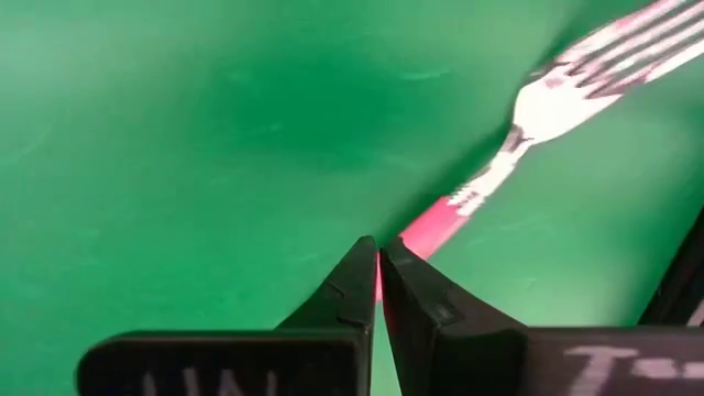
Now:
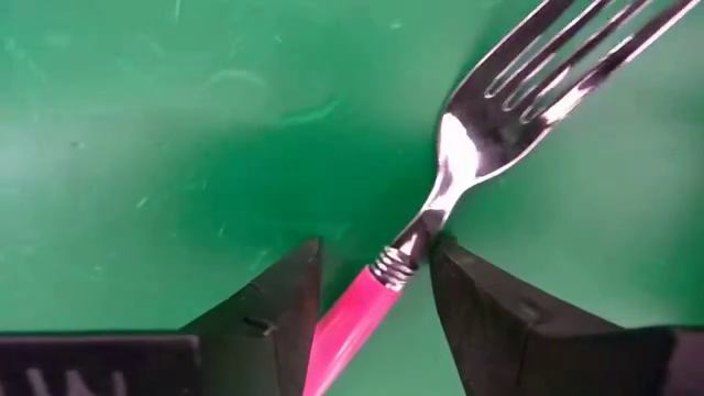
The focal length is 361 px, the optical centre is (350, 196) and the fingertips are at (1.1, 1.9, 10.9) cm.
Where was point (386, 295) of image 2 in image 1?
[457, 218]
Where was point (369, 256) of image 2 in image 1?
[444, 190]
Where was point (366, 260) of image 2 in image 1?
[442, 193]
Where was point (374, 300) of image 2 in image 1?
[447, 221]
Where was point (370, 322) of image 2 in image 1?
[443, 236]
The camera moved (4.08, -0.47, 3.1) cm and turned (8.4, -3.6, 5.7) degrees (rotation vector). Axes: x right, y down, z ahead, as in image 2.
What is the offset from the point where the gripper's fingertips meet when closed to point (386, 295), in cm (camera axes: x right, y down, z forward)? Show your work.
Match in image 1: (457, 218)
Lens distortion: small
Without the rotation = (457, 218) rotated by (-8.4, 3.6, -5.7) degrees = (489, 261)
Shift in x = 489 - 386 = 103 px
Pixels from centre = 489 - 350 = 139 px
Depth = (focal length * move right - pixels from centre * move ahead) / shift = (361 * 4.08 - 139 * 3.1) / 103 = (1472.88 - 430.9) / 103 = 1041.98 / 103 = 10.1 cm
Right of the camera = (x - centre x) * depth / focal length = (386 - 350) * 10.1 / 361 = 1.0 cm
Down from the camera = (y - centre y) * depth / focal length = (295 - 196) * 10.1 / 361 = 2.8 cm
From the fingertips = (right, down, depth) - fingertips = (1.0, 2.8, 10.1) - (1.1, 1.9, 10.9) = (-0.1, 0.9, -0.8) cm
Between the fingers? yes
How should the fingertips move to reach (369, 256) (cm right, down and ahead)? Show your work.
Match in image 1: (444, 190)
Lens distortion: small
Without the rotation = (444, 190) rotated by (-8.4, 3.6, -5.7) degrees = (471, 233)
Shift in x = 471 - 369 = 102 px
Pixels from centre = 471 - 350 = 121 px
Depth = (focal length * move right - pixels from centre * move ahead) / shift = (361 * 4.08 - 121 * 3.1) / 102 = (1472.88 - 375.1) / 102 = 1097.78 / 102 = 10.8 cm
Right of the camera = (x - centre x) * depth / focal length = (369 - 350) * 10.8 / 361 = 0.6 cm
Down from the camera = (y - centre y) * depth / focal length = (256 - 196) * 10.8 / 361 = 1.8 cm
From the fingertips = (right, down, depth) - fingertips = (0.6, 1.8, 10.8) - (1.1, 1.9, 10.9) = (-0.5, -0.1, -0.1) cm
Between the fingers? yes
